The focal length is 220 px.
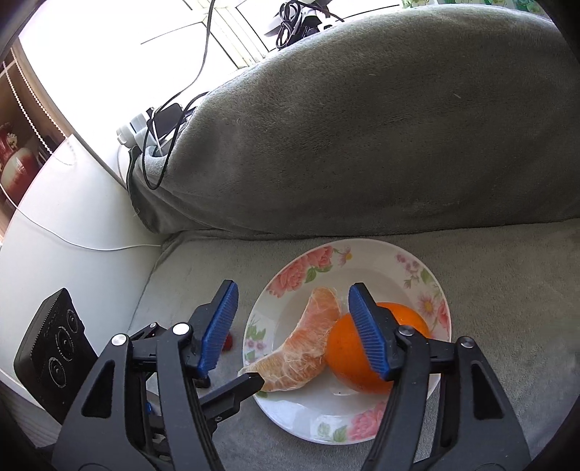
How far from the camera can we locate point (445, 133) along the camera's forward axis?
113 millimetres

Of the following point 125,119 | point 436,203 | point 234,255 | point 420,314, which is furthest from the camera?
point 125,119

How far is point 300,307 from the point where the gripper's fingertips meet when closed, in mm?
89

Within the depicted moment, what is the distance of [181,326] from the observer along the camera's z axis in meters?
0.073

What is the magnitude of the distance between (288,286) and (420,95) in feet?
0.648

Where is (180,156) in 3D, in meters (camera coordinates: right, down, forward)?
(-0.109, -0.071, 0.192)

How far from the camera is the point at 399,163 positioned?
0.490 ft

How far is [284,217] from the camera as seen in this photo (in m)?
0.252

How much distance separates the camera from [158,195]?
335 mm

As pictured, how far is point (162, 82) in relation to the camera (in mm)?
449

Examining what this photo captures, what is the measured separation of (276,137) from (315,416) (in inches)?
8.53

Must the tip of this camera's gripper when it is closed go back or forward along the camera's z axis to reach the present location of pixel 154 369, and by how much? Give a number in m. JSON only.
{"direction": "back", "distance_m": 0.072}

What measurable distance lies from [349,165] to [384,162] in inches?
1.06

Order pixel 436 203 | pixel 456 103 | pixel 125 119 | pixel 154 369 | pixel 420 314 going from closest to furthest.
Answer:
pixel 154 369 → pixel 456 103 → pixel 420 314 → pixel 436 203 → pixel 125 119

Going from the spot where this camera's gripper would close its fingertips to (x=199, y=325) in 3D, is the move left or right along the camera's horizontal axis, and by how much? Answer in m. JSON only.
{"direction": "left", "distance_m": 0.038}

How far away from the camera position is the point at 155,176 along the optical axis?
22.3cm

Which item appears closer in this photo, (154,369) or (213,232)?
(154,369)

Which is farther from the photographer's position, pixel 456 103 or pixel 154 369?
pixel 456 103

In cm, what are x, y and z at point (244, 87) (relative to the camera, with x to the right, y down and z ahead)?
(-3.5, -10.4, 13.8)

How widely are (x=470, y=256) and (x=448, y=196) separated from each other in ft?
0.199

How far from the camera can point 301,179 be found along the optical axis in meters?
0.187

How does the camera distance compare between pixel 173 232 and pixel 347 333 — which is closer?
pixel 347 333

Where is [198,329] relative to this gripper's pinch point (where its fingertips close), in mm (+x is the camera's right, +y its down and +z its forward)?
(-37, 2, -55)

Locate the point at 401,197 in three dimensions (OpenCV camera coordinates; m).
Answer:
(0.098, -0.028, 0.181)

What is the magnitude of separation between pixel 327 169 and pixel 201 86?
757mm

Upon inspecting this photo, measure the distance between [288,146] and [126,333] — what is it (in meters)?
0.541

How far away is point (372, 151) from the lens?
14.9 centimetres
